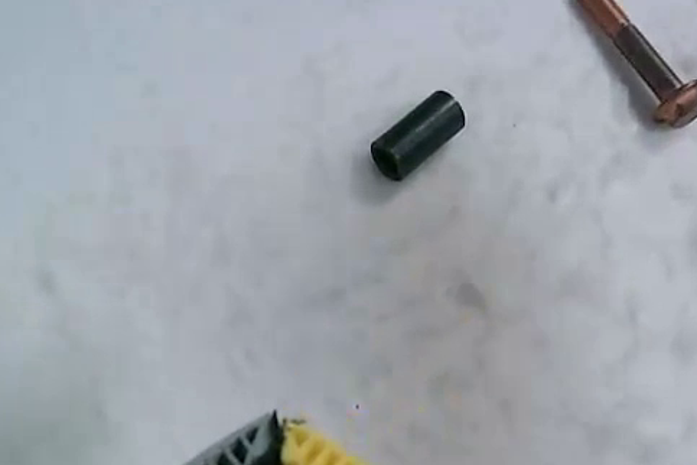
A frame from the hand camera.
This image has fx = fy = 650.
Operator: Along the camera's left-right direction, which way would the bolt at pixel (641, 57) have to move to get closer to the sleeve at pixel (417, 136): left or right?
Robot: Left
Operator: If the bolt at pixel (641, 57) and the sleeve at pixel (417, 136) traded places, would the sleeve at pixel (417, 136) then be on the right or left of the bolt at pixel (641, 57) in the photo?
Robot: Right
